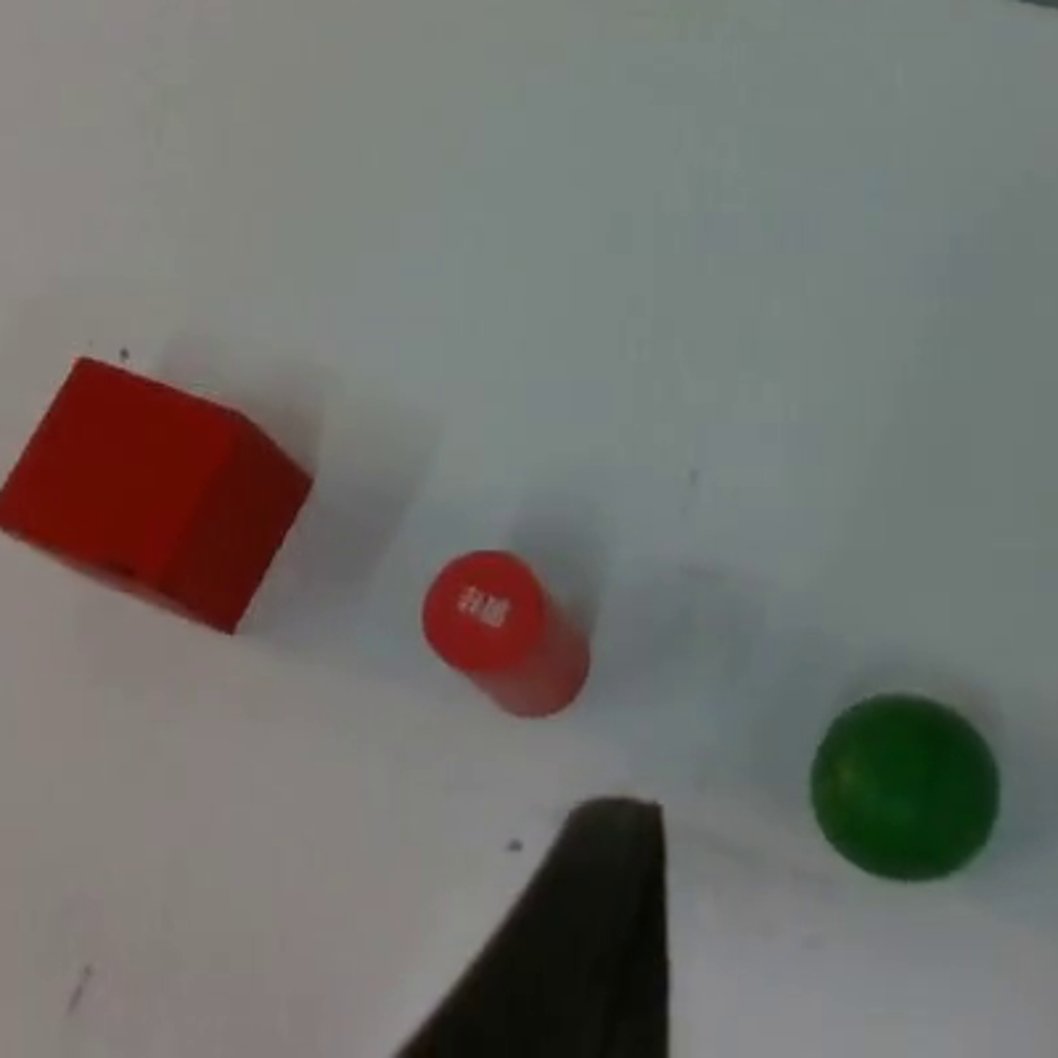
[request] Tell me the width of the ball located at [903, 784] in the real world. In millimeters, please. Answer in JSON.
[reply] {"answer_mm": 43}
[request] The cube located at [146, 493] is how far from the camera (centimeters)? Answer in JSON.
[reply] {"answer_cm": 39}
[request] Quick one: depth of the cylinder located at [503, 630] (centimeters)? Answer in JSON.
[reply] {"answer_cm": 36}
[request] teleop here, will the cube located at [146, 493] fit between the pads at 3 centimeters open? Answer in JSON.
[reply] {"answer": false}
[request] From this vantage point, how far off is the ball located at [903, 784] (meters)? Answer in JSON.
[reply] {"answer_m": 0.36}
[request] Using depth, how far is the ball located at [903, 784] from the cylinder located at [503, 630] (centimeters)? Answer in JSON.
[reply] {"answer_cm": 10}
